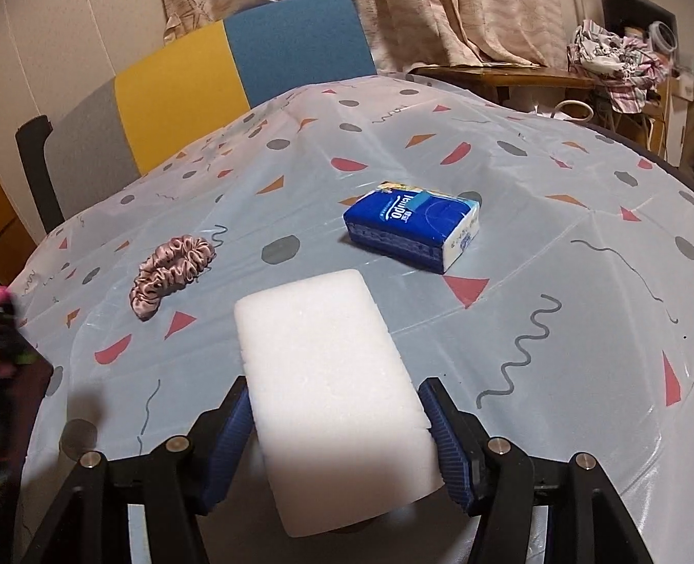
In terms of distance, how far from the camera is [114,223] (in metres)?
0.447

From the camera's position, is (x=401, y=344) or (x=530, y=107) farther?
(x=530, y=107)

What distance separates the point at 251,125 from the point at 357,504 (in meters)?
0.666

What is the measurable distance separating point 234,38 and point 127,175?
0.510 m

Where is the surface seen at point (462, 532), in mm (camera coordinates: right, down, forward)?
(41, 85, 77)

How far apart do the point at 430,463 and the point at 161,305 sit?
0.216m

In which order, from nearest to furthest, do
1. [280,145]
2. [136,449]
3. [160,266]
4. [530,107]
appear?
[136,449] → [160,266] → [280,145] → [530,107]

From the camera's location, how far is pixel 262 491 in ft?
0.339

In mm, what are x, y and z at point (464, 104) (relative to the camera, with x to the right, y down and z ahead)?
(172, -260, 385)

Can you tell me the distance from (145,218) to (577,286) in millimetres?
561

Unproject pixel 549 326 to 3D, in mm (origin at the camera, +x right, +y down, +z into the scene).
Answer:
(99, 20, 130)

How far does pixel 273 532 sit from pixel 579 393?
13.6 cm

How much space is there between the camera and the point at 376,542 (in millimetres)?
82

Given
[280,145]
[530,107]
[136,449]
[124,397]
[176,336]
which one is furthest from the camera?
[530,107]

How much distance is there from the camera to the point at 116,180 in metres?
0.743

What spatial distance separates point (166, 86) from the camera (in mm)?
662

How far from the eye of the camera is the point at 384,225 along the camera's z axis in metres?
0.186

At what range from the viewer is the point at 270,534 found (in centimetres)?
8.9

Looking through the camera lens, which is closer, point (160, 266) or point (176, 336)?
point (176, 336)

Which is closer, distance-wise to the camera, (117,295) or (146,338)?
(146,338)

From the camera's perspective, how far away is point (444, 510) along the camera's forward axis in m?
0.086

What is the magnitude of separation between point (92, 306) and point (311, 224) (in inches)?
8.76

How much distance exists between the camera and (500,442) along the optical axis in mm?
74
